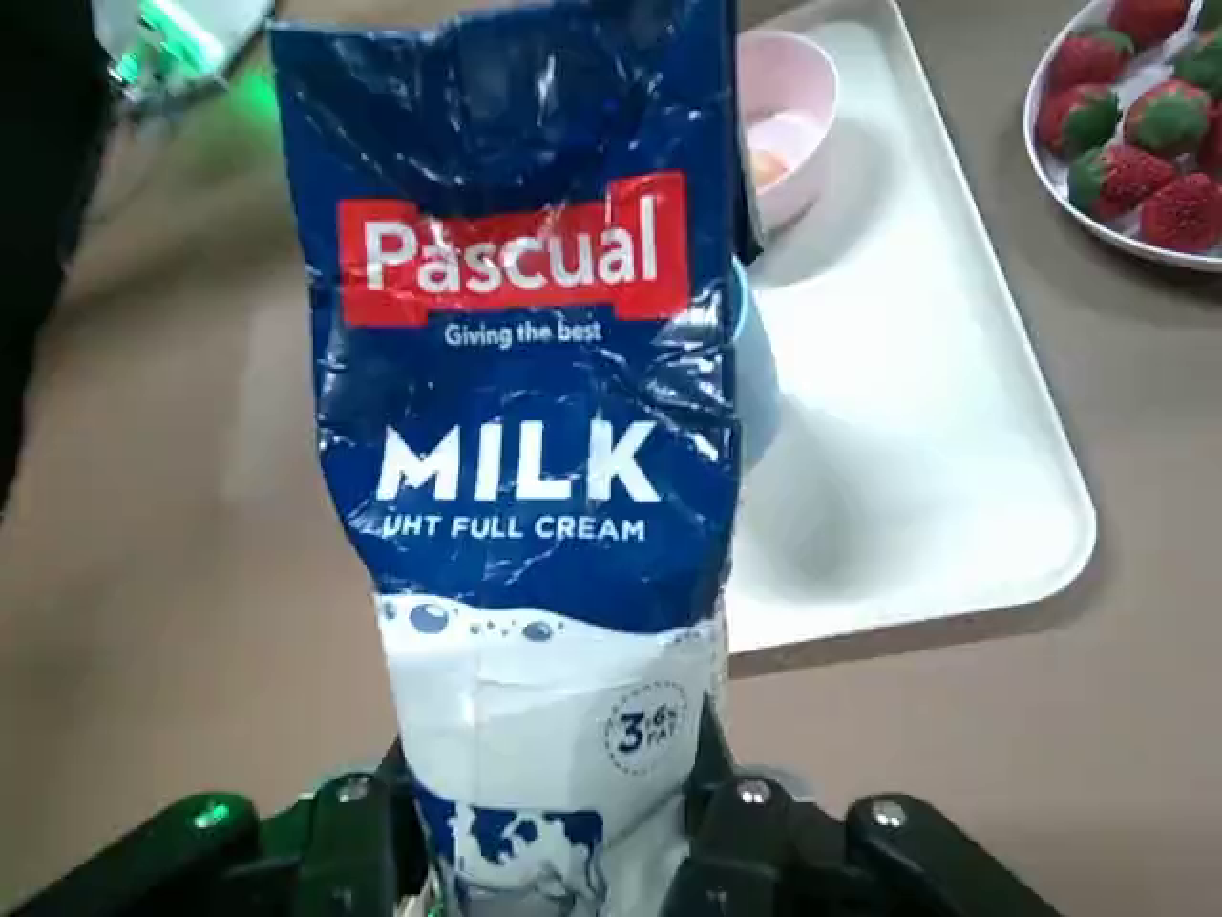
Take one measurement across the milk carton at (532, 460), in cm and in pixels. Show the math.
Actual size ≈ 5.5 cm
Endpoints: (323, 472), (738, 450)
Size in the image = √((738 − 323)² + (472 − 450)²) = 416 px
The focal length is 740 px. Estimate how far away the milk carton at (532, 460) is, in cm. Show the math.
Distance from the camera = focal length × actual size ÷ size in the image = 740 × 5.5 ÷ 416 = 9.8 cm
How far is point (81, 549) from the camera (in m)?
0.594
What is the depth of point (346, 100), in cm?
9.1
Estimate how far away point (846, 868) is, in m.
0.097
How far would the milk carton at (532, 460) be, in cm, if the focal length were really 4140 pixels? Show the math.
Distance from the camera = focal length × actual size ÷ size in the image = 4140 × 5.5 ÷ 416 = 54.7 cm
